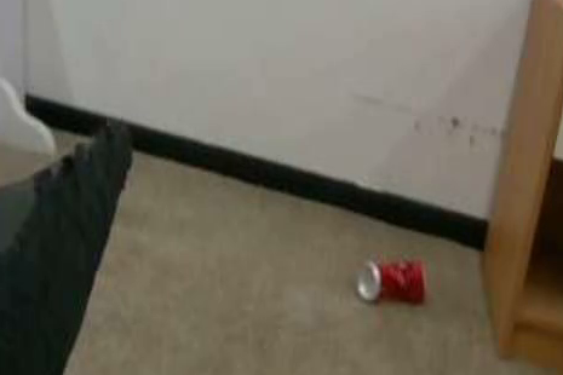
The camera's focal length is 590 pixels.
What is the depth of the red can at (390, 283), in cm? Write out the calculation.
Physical size ≈ 12.3 cm
Opposite edges: (357, 283), (425, 283)
Apparent size = 425 - 357 = 68 px
Distance = focal length · physical size / apparent size = 590 · 12.3 / 68 = 106.7 cm
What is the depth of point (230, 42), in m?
1.264
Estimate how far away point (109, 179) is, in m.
0.113
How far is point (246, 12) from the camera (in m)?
1.244
